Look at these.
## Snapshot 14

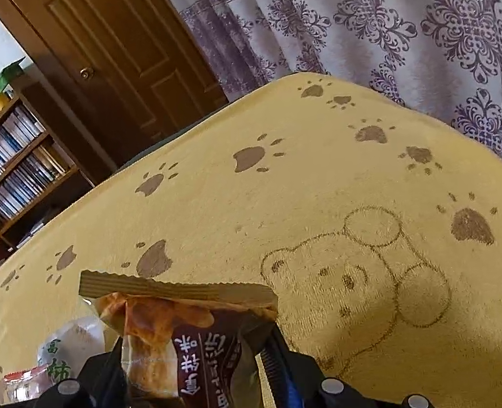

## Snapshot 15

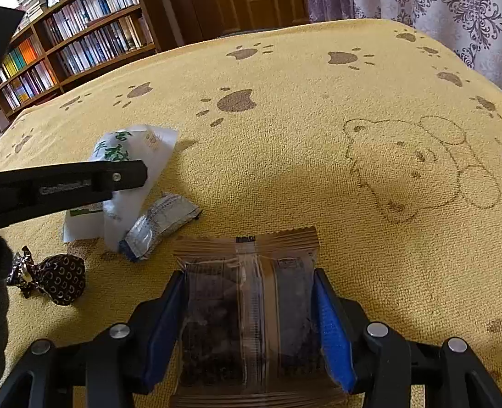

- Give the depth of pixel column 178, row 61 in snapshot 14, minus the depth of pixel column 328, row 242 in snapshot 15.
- 1.314m.
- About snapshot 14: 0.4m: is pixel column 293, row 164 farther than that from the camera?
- No.
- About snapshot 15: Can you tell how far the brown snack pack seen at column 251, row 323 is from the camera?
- 0.099m.
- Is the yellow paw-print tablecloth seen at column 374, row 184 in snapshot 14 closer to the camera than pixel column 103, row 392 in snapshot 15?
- No.
